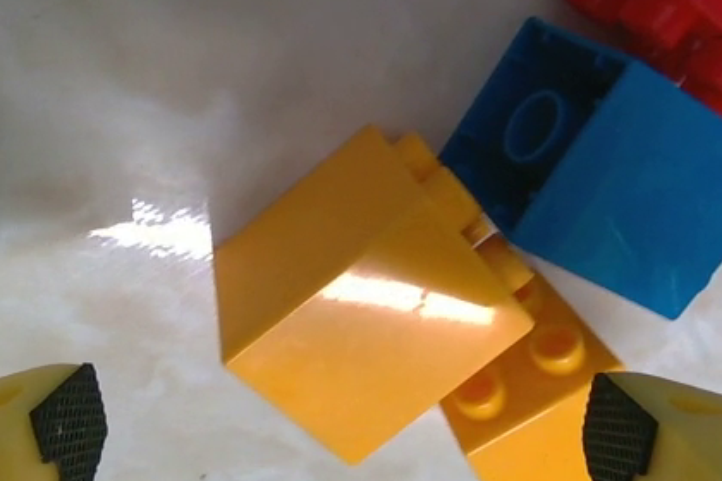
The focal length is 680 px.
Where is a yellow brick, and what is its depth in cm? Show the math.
Pixel: (368, 322)
Edge pixels: (252, 388), (473, 207)
Apparent size = sqrt((473 - 252)**2 + (388 - 207)**2) = 286 px
True size ~ 4.4 cm
Distance = focal length * true size / apparent size = 680 * 4.4 / 286 = 10.5 cm
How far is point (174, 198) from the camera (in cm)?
11.9
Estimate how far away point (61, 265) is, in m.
0.119
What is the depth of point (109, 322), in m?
0.125
